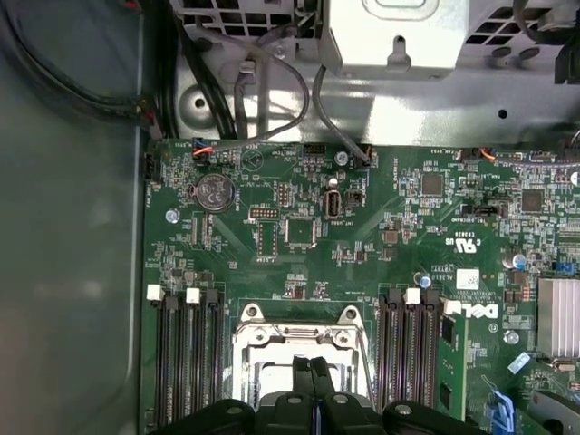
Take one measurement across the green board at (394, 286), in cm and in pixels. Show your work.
Actual span ~ 22.5 cm
Endpoints: (143, 279), (536, 290)
Apparent span = sqrt((536 - 143)**2 + (290 - 279)**2) = 393 px
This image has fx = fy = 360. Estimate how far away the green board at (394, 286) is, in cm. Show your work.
Distance = focal length * actual span / apparent span = 360 * 22.5 / 393 = 20.6 cm
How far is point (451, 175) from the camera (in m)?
0.20
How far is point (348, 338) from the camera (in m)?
0.20
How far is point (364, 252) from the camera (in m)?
0.20
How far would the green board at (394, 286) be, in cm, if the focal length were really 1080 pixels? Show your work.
Distance = focal length * actual span / apparent span = 1080 * 22.5 / 393 = 61.8 cm
